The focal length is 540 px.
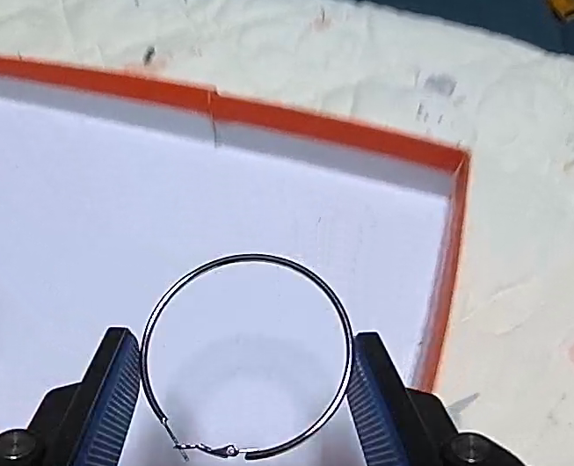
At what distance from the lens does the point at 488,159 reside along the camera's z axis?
0.25 meters

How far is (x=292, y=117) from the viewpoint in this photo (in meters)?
0.22

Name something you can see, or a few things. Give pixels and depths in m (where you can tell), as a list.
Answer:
- large thin hoop earring (246, 357)
- orange-rimmed tray (338, 133): 0.220 m

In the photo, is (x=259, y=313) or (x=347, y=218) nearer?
(x=259, y=313)

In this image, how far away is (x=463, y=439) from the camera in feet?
0.26

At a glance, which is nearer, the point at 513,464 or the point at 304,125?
the point at 513,464

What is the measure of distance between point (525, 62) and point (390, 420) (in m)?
0.29

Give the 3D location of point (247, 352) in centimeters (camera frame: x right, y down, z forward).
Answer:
(-1.3, 4.2, 18.7)

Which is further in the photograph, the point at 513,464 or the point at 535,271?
the point at 535,271

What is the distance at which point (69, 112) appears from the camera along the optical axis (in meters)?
0.26

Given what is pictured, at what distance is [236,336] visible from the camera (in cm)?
19.0

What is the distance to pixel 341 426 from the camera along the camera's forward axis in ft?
0.56

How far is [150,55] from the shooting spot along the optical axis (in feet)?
0.94

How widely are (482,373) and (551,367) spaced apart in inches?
1.19

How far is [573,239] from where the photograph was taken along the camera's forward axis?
22.3cm

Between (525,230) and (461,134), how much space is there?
2.44 inches

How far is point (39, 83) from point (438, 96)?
0.697ft

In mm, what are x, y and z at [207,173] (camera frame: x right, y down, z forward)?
(-35, -26, 234)
